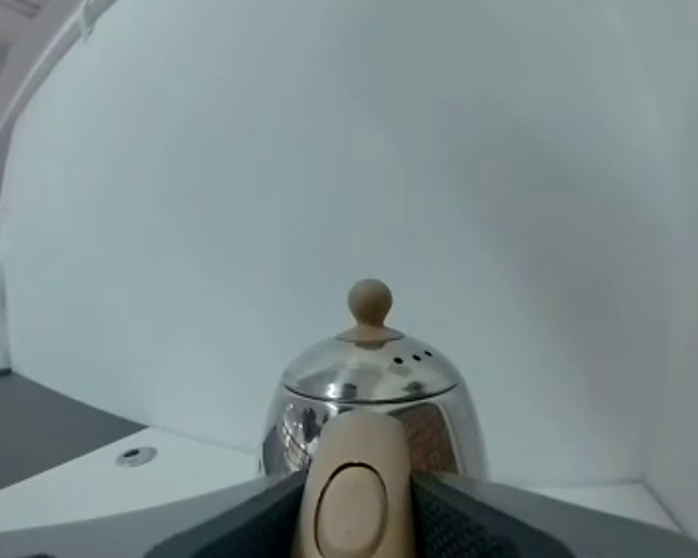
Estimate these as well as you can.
**Question:** Is the surface at (133, 291) less than 700 mm from the camera? True or false?
**Answer:** True

**Question:** What's the depth of the surface at (372, 507) in this frame?
**Answer:** 74 mm

**Question:** Tell me how far into the scene the surface at (432, 311) sits, measured from the camera.
**Answer:** 323 mm

**Question:** Which one's nearer, the surface at (333, 503) or the surface at (503, 264)?
**Answer:** The surface at (333, 503)

